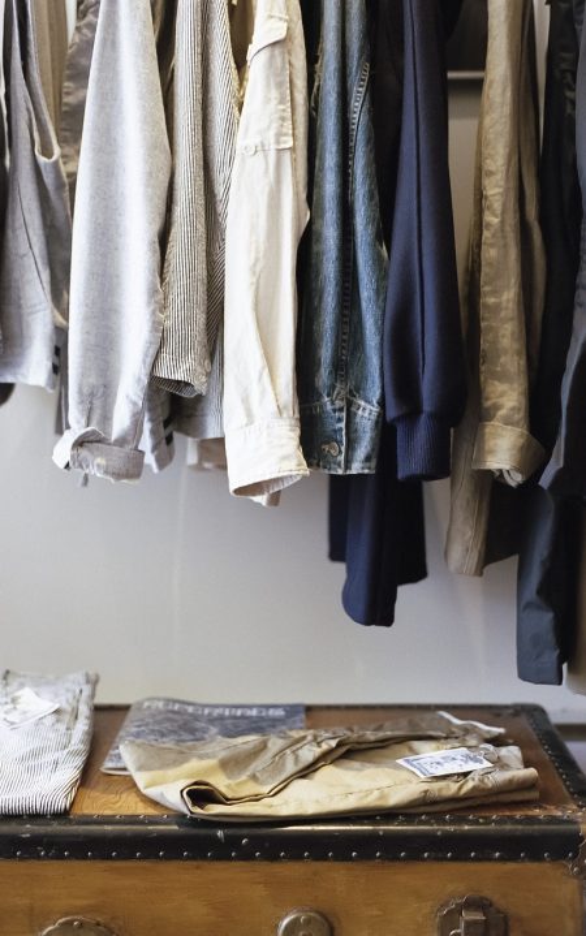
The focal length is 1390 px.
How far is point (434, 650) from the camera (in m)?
1.955
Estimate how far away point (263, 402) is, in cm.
146.2
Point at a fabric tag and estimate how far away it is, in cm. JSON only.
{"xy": [444, 762], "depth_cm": 158.4}
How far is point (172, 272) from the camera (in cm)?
147.3
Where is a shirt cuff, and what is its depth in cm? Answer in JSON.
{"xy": [98, 456], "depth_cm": 146.9}
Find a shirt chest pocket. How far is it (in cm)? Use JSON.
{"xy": [267, 90], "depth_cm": 147.4}
